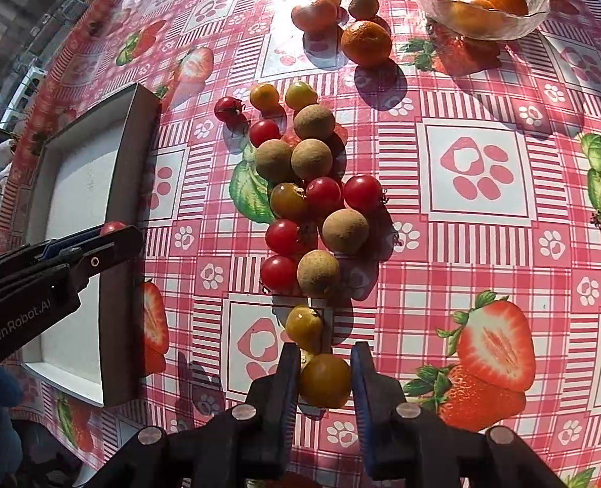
> the depth at the box near <78, 193>?
[A] 27.8 cm
[B] 40.9 cm
[C] 18.9 cm
[D] 12.8 cm
[A]
> For this image, determine the depth of the yellow cherry tomato near <325, 381>.
[A] 6.0 cm
[B] 10.8 cm
[B]
> how far apart the yellow cherry tomato near <325, 381> and the strawberry-print tablecloth near <559, 243>
[A] 15.9 cm
[B] 9.5 cm
[C] 26.5 cm
[D] 5.7 cm
[A]
> quick q: the spot at pixel <251, 291> under 10 cm from the cam?
[A] Yes
[B] No
[B]
> What is the range offset of the spot at pixel <228, 296> behind the spot at pixel <544, 333>?
[A] 6.6 cm
[B] 3.5 cm
[A]
> Nearer to camera: the spot at pixel <269, 412>, or the spot at pixel <362, 267>?
[A] the spot at pixel <269, 412>
[B] the spot at pixel <362, 267>
[A]
> What distance is the strawberry-print tablecloth near <559, 243> from the camera at?
[A] 20.0 cm
[B] 41.4 cm
[C] 28.7 cm
[D] 13.9 cm
[D]
